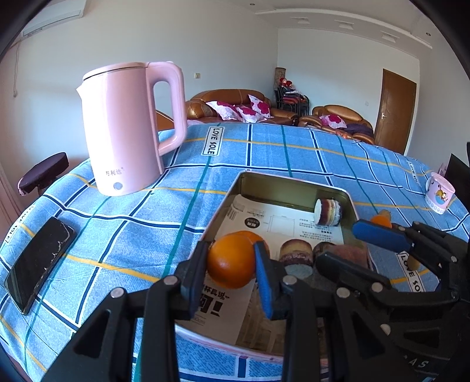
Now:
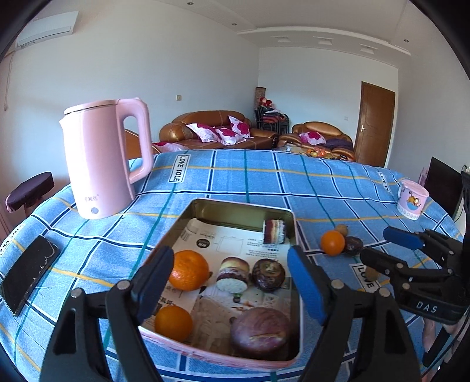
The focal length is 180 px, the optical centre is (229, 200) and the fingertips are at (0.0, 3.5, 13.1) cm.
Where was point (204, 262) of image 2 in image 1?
[266, 245]
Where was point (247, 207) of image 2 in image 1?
[299, 183]
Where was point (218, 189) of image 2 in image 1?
[258, 165]
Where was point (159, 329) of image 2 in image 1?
[211, 329]
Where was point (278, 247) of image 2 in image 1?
[331, 229]
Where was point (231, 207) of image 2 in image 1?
[281, 183]
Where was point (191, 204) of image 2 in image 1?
[238, 178]
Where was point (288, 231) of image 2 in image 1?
[343, 213]
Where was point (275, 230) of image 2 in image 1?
[332, 211]
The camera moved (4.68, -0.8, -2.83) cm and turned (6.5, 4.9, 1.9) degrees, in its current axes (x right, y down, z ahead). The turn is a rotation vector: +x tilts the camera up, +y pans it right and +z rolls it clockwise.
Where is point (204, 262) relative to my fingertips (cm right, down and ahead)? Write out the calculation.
Same point in image 1: (266, 245)
Lens distortion: small
Corrected for the turn = (266, 245) rotated by (-6.5, -4.9, -1.9) degrees = (253, 266)
Shift in x = 253 - 204 = 49 px
Pixels from centre = 253 - 229 = 24 px
Depth = (focal length × move right - pixels from centre × move ahead) / shift = (180 × 4.68 - 24 × (-2.83)) / 49 = (842.4 - (-67.92)) / 49 = 910.32 / 49 = 18.6 cm
Right of the camera ≈ -2.8 cm
Down from the camera ≈ 6.7 cm
From the fingertips = (right, down, depth) - fingertips = (-2.8, 6.7, 18.6) - (0.0, 3.5, 13.1) = (-2.8, 3.2, 5.5) cm
Would closing now pinch that exact spot? no
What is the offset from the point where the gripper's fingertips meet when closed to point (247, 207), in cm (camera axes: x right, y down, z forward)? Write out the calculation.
Same point in image 1: (299, 183)
Lens distortion: too large to triangulate
Depth by eye ≈ 25.3 cm
Right of the camera = (x - centre x) × depth / focal length = (247 - 229) × 25.3 / 180 = 2.5 cm
Down from the camera = (y - centre y) × depth / focal length = (207 - 200) × 25.3 / 180 = 1.0 cm
From the fingertips = (right, down, depth) - fingertips = (2.5, 1.0, 25.3) - (0.0, 3.5, 13.1) = (2.5, -2.5, 12.2) cm
Would closing now pinch that exact spot? no
